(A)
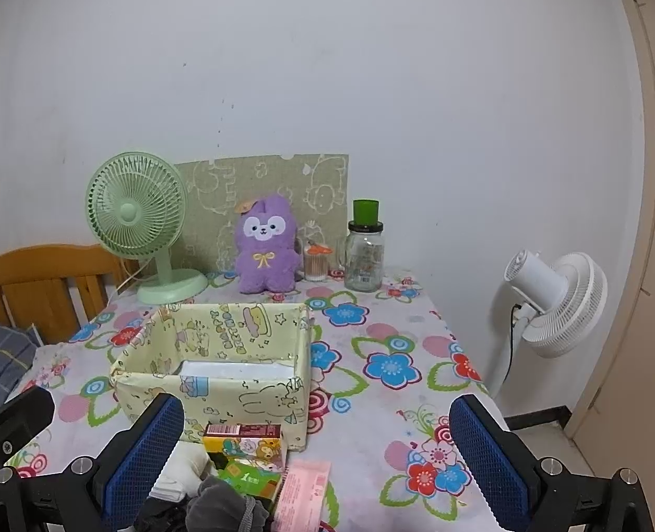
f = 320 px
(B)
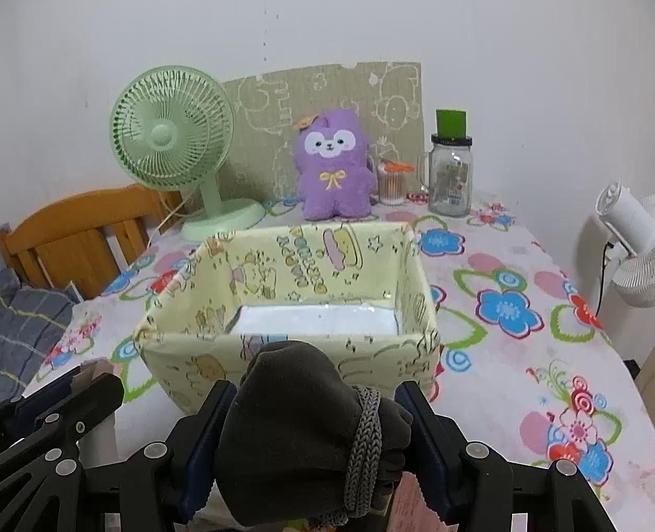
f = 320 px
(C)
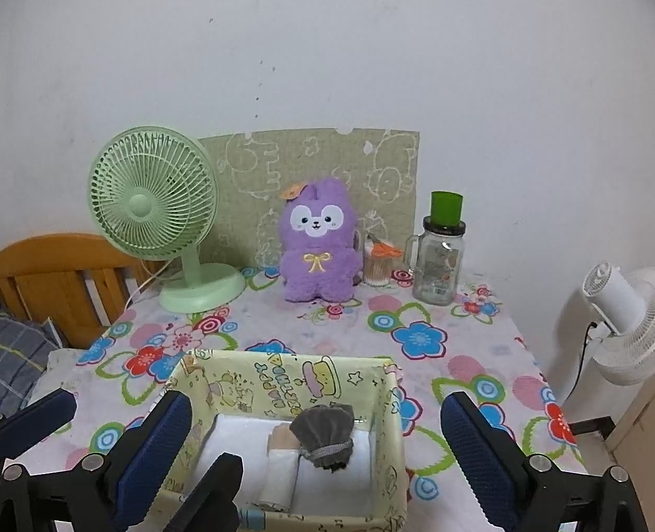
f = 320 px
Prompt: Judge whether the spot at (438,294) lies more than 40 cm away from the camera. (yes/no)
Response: Yes.

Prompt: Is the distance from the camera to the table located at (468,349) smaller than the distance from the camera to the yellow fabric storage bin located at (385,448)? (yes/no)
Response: No.

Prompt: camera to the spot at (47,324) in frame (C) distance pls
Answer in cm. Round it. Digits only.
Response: 73

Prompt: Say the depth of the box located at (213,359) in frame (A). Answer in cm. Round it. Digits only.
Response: 41

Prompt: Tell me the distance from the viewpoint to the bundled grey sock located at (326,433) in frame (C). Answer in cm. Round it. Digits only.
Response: 24

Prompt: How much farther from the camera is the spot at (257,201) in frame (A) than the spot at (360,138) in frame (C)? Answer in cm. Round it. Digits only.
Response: 17

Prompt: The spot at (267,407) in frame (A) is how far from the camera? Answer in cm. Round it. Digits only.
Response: 26

